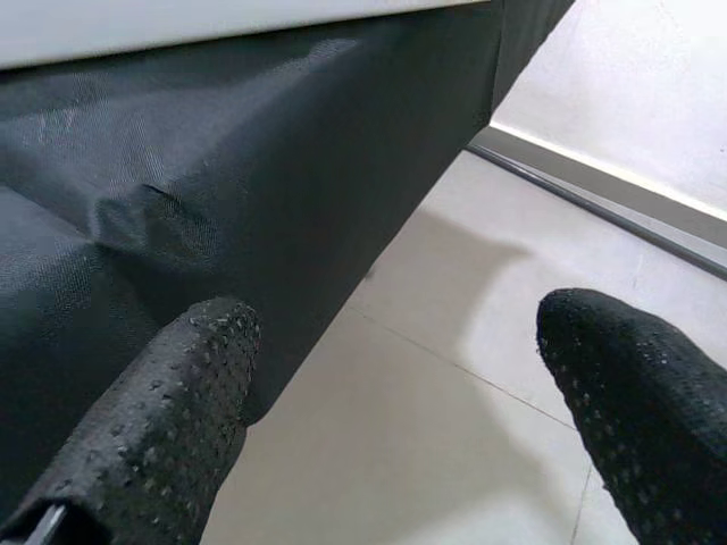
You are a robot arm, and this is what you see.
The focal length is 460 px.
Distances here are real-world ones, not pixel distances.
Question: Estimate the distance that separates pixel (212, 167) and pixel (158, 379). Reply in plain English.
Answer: Just about 8.2 centimetres.

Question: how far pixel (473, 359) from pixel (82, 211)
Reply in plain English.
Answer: About 81.1 centimetres.

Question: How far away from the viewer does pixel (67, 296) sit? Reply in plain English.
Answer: The camera is 10.6 centimetres from pixel (67, 296).

